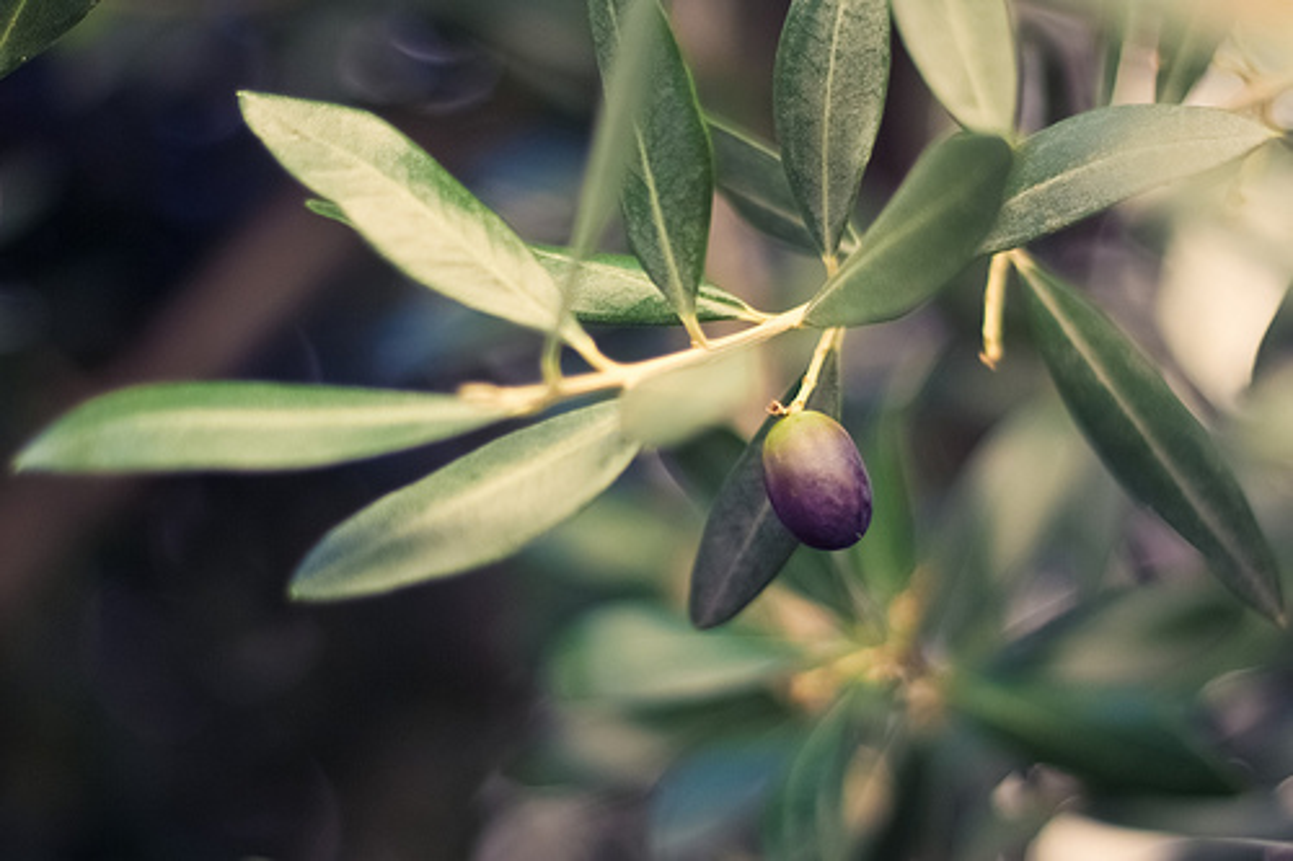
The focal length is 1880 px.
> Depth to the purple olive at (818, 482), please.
23.1cm
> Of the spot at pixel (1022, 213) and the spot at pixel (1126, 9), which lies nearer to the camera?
The spot at pixel (1022, 213)
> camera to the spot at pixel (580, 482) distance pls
24.6cm
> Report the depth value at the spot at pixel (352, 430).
24.5cm
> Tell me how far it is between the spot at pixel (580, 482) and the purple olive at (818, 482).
3.4cm
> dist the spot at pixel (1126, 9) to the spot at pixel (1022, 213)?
5.8cm
